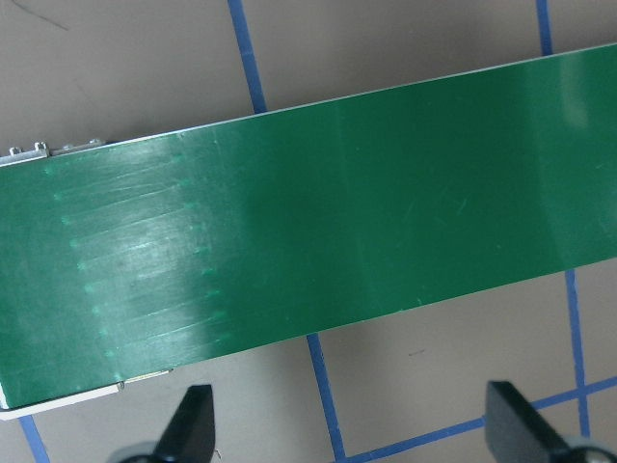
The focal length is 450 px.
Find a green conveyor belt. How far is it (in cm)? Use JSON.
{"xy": [194, 245], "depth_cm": 28.9}
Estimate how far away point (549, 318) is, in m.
0.412
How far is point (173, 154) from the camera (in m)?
0.279
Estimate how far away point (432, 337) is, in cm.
39.8
